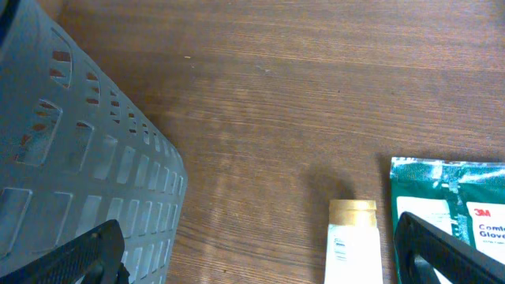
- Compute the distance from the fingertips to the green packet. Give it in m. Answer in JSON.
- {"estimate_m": 0.28}
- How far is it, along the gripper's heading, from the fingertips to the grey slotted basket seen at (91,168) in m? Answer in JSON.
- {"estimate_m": 0.05}
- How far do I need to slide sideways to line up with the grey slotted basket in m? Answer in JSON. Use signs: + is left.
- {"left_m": 0.09}
